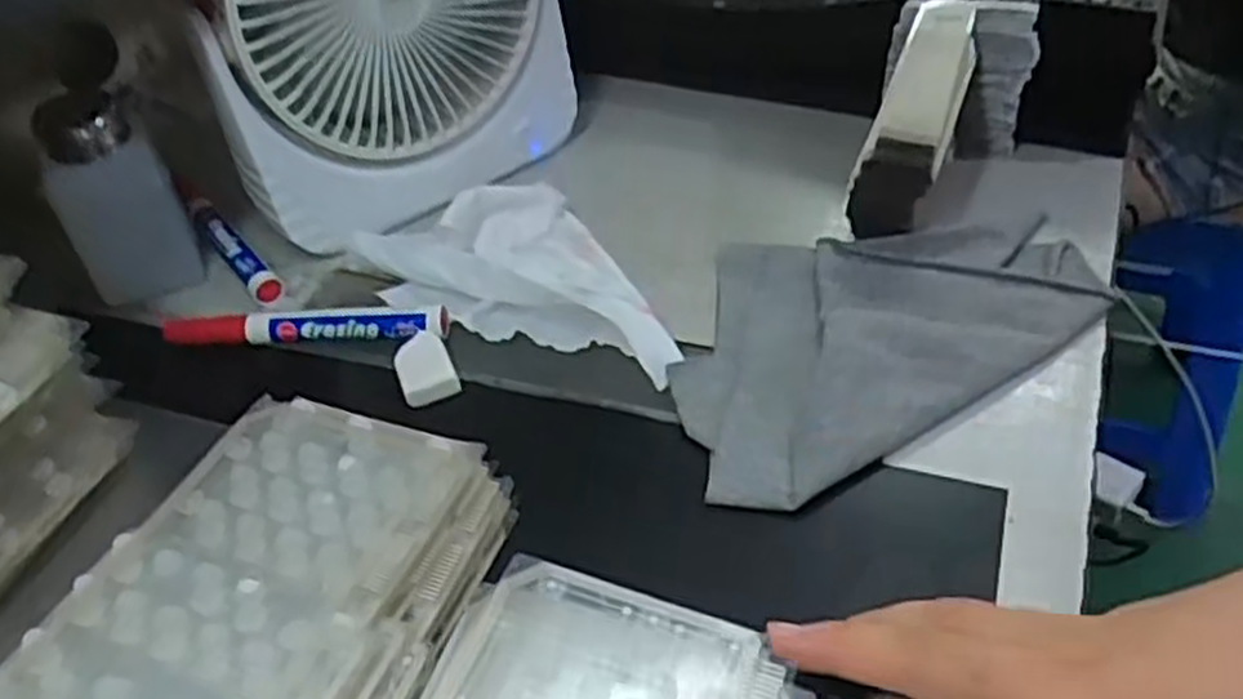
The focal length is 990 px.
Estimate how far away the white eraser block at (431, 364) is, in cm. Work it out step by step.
Opposite edges: (415, 333), (441, 400)
Physical span parallel to the image plane ≈ 3.4 cm
Span in the image = √((441 − 415)² + (400 − 333)²) = 72 px
Distance = focal length × physical span / span in the image = 990 × 3.4 / 72 = 46.8 cm
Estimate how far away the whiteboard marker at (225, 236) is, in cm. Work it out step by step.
Opposite edges: (173, 176), (282, 297)
Physical span parallel to the image plane ≈ 9.1 cm
Span in the image = √((282 − 173)² + (297 − 176)²) = 163 px
Distance = focal length × physical span / span in the image = 990 × 9.1 / 163 = 55.3 cm
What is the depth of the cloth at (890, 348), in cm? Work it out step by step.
Opposite edges: (704, 498), (1095, 270)
Physical span parallel to the image plane ≈ 20.2 cm
Span in the image = √((1095 − 704)² + (498 − 270)²) = 453 px
Distance = focal length × physical span / span in the image = 990 × 20.2 / 453 = 44.1 cm
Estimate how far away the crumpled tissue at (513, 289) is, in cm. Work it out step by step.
Opposite edges: (351, 248), (674, 340)
Physical span parallel to the image plane ≈ 16.8 cm
Span in the image = √((674 − 351)² + (340 − 248)²) = 336 px
Distance = focal length × physical span / span in the image = 990 × 16.8 / 336 = 49.5 cm
